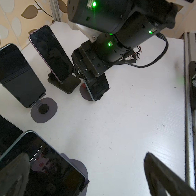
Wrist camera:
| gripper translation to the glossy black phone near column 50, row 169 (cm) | left 5.5 / down 9.0 / forward 4.9 |
